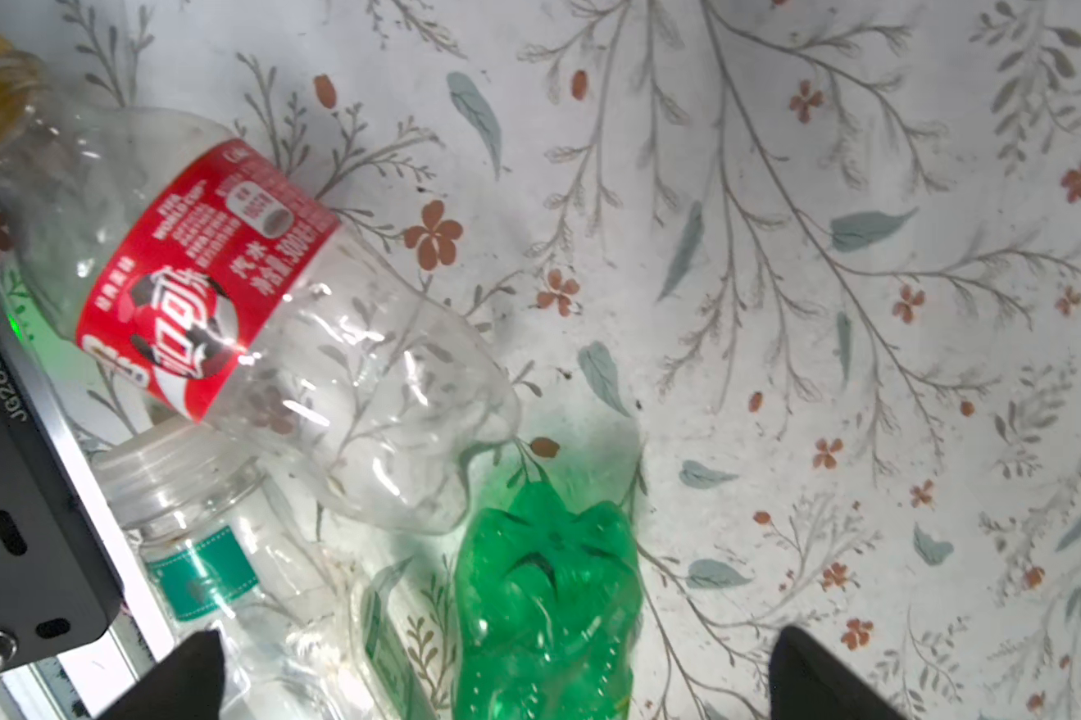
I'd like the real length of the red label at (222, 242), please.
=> Around 0.05 m
